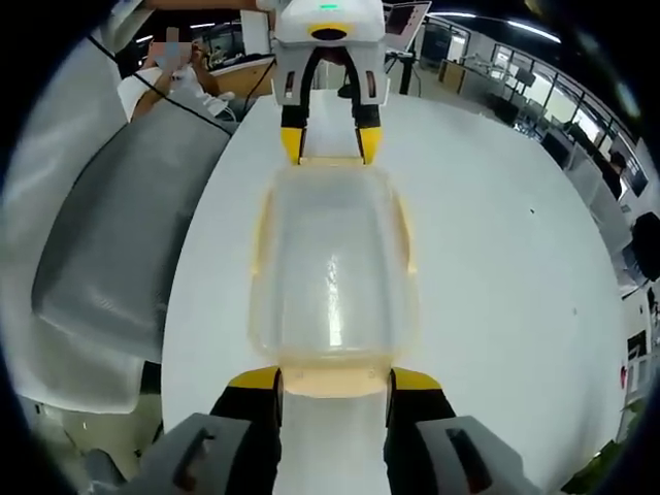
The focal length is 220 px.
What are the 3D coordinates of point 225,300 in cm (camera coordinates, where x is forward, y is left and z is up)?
(20.3, 10.9, -3.8)

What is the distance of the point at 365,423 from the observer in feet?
0.49

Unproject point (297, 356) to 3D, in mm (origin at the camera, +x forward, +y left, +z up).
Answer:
(155, 26, -71)

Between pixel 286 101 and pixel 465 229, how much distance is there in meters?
0.26

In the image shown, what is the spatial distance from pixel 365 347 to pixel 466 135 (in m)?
0.54

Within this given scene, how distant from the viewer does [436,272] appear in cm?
21.8

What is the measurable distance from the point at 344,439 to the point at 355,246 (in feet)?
0.59

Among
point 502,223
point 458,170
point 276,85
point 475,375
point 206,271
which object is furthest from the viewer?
point 458,170

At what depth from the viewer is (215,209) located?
261mm

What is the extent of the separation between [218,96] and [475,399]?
142.0 cm

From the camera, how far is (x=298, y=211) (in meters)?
0.23

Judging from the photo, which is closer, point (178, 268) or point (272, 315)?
point (272, 315)

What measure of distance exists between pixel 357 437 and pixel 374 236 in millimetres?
191

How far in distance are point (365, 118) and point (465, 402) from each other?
0.28m

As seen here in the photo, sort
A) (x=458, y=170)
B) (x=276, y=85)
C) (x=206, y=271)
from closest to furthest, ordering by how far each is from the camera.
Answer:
(x=276, y=85)
(x=206, y=271)
(x=458, y=170)

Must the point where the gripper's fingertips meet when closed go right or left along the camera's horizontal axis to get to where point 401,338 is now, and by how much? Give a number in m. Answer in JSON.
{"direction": "right", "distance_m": 0.053}

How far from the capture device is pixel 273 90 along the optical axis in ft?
0.48

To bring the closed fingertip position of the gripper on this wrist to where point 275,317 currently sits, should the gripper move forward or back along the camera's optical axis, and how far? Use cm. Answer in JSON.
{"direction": "forward", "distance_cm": 5.4}

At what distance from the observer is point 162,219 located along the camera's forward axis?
0.23 meters

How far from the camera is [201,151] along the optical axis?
0.980ft

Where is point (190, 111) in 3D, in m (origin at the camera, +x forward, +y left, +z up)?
(0.258, 0.257, 0.276)

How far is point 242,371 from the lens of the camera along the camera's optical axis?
0.17m

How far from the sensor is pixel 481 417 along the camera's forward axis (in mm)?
141

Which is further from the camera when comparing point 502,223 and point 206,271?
point 502,223

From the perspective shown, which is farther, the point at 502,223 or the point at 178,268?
the point at 502,223

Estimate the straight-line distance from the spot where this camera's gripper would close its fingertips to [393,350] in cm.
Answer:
7.3

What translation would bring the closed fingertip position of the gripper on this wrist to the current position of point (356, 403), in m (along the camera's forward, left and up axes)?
(0.032, -0.010, -0.066)
